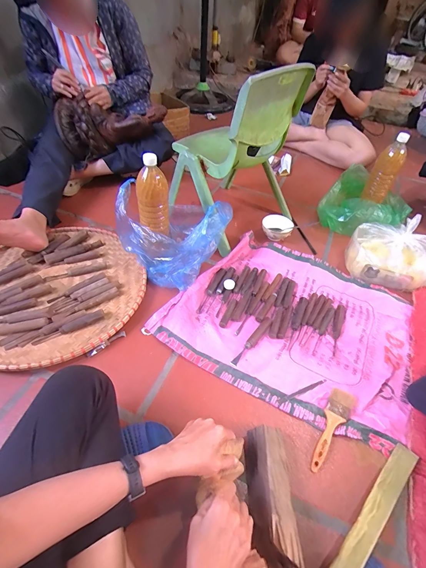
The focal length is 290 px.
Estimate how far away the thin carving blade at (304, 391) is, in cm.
65.4
